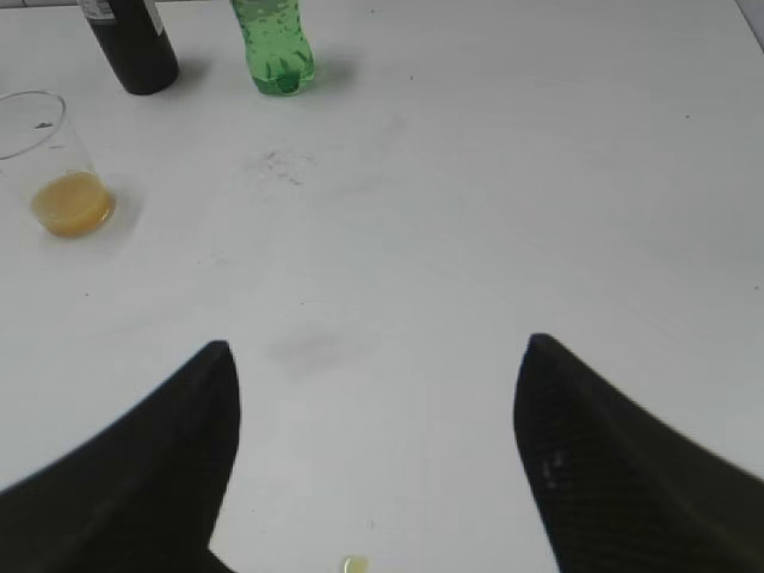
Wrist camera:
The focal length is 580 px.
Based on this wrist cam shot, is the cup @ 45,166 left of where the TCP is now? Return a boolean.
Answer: True
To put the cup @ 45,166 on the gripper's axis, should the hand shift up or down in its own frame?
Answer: Down
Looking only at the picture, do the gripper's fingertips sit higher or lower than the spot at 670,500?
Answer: Higher
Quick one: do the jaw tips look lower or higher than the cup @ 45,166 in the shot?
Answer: Lower
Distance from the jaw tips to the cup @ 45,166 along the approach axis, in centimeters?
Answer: 30.9 centimeters
